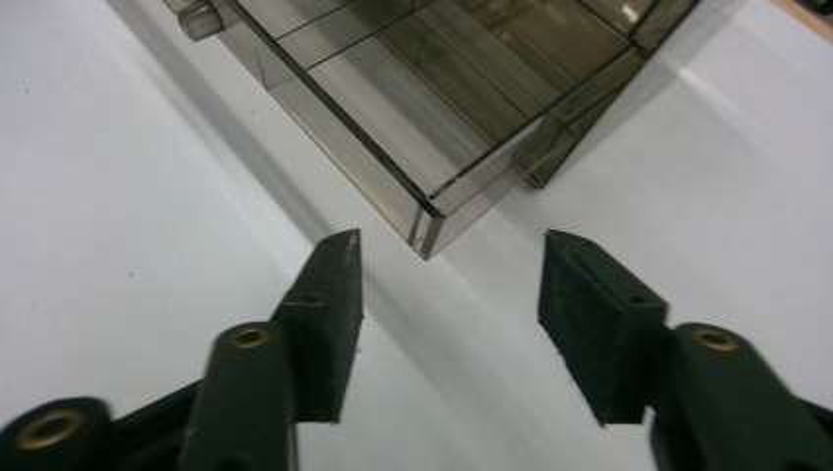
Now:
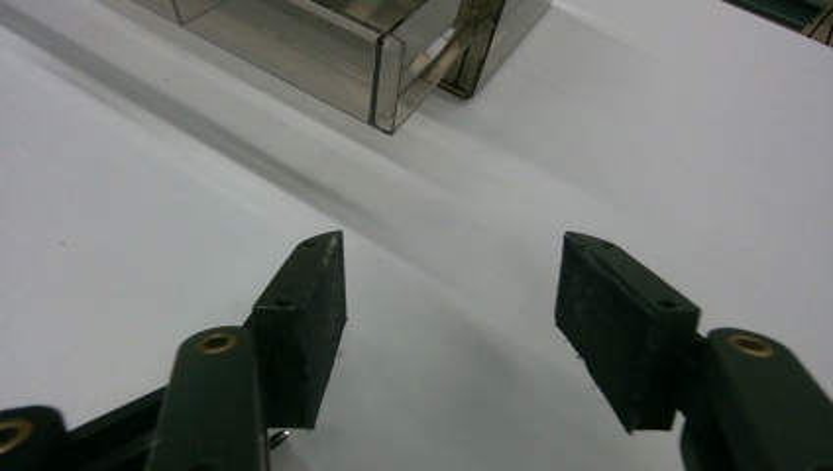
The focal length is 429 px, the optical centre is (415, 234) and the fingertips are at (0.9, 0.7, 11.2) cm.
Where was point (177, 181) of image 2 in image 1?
[234, 229]
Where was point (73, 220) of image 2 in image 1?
[142, 253]
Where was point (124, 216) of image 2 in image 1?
[183, 257]
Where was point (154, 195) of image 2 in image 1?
[211, 239]
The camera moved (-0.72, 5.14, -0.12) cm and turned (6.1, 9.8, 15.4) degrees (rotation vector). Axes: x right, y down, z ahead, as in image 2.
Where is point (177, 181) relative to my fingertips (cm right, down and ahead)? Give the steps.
Match in image 1: (234, 229)
Lens distortion: small
Without the rotation = (234, 229) rotated by (-6.1, -9.8, -15.4) degrees = (150, 340)
Shift in y = 340 - 181 = 159 px
Pixels from centre = 340 - 234 = 106 px
Depth = (focal length * move down - pixels from centre * move ahead) / shift = (429 * 5.14 - 106 * (-0.12)) / 159 = (2205.06 - (-12.72)) / 159 = 2217.78 / 159 = 13.9 cm
Right of the camera = (x - centre x) * depth / focal length = (177 - 415) * 13.9 / 429 = -7.7 cm
Down from the camera = (y - centre y) * depth / focal length = (181 - 234) * 13.9 / 429 = -1.7 cm
From the fingertips = (right, down, depth) - fingertips = (-7.7, -1.7, 13.9) - (0.9, 0.7, 11.2) = (-8.6, -2.4, 2.7) cm
If I closed now, would that point be between the fingertips? no
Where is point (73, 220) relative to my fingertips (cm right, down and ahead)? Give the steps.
Match in image 1: (142, 253)
Lens distortion: small
Without the rotation = (142, 253) rotated by (-6.1, -9.8, -15.4) degrees = (43, 399)
Shift in y = 399 - 220 = 179 px
Pixels from centre = 399 - 234 = 165 px
Depth = (focal length * move down - pixels from centre * move ahead) / shift = (429 * 5.14 - 165 * (-0.12)) / 179 = (2205.06 - (-19.8)) / 179 = 2224.86 / 179 = 12.4 cm
Right of the camera = (x - centre x) * depth / focal length = (73 - 415) * 12.4 / 429 = -9.9 cm
Down from the camera = (y - centre y) * depth / focal length = (220 - 234) * 12.4 / 429 = -0.4 cm
From the fingertips = (right, down, depth) - fingertips = (-9.9, -0.4, 12.4) - (0.9, 0.7, 11.2) = (-10.8, -1.1, 1.2) cm
If I closed now, would that point be between the fingertips? no
